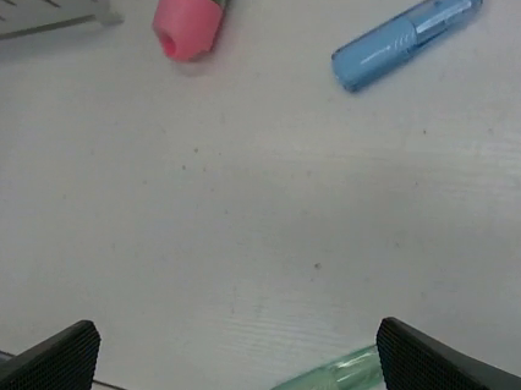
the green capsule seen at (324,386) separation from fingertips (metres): 0.16
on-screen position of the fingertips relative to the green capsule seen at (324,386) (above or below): above
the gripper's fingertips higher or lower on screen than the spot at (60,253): lower
